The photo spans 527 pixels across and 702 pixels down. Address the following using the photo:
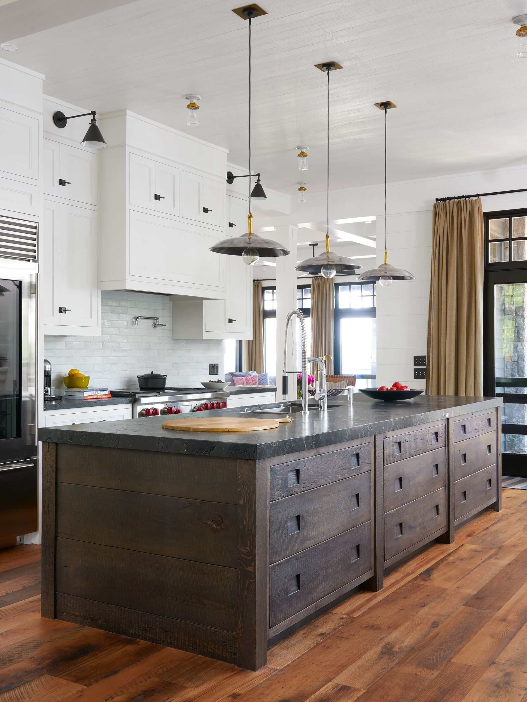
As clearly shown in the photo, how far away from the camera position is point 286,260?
749 centimetres

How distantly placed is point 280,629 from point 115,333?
3400 millimetres

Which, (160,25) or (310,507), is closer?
(310,507)

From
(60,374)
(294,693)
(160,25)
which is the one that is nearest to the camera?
(294,693)

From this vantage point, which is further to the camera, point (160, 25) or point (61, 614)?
point (160, 25)

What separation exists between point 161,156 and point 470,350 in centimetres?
331

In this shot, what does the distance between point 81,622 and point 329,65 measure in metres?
3.31

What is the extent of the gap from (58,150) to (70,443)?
264 cm

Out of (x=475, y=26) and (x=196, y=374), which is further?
(x=196, y=374)

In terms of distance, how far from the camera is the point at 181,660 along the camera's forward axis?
7.84 feet

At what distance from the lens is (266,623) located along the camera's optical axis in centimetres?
234

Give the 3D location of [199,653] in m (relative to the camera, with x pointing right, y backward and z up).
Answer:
(-0.23, -2.43, -1.10)

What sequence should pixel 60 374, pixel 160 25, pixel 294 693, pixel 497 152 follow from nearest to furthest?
pixel 294 693
pixel 160 25
pixel 60 374
pixel 497 152

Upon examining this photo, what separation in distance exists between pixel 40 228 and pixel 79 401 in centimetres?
114

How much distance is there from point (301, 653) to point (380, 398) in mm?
2162

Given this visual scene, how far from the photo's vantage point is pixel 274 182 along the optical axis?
6.74 m

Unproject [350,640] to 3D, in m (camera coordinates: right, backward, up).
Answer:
(0.34, -2.60, -1.13)

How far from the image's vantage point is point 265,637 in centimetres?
233

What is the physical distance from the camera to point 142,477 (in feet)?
8.43

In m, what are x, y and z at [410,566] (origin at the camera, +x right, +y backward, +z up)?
(0.79, -3.59, -1.16)

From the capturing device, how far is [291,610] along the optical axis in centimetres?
250

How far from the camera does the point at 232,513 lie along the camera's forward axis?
2350mm

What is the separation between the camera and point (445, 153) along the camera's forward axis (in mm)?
5828
